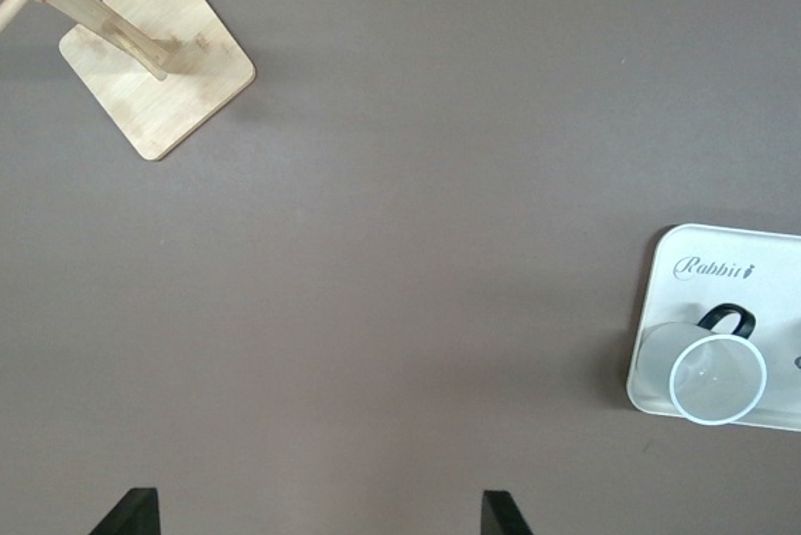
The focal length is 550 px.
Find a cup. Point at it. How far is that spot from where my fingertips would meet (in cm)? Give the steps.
Where the fingertips would meet: pixel (320, 520), depth ≈ 16.4 cm
Cup: pixel (711, 374), depth ≈ 62.8 cm
Ahead = object depth − fingertip depth = 62.8 − 16.4 = 46.4 cm
Right of the fingertips ≈ 42.4 cm
Down from the fingertips ≈ 0.8 cm
Total distance = √(ahead² + right² + down²) = √(46.4² + 42.4² + 0.8²) = 62.9 cm
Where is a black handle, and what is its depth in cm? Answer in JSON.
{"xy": [726, 308], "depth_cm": 58.8}
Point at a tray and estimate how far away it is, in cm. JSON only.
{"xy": [705, 266], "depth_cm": 61.1}
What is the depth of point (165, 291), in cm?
64.7
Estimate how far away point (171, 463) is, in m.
0.687
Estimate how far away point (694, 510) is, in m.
0.666
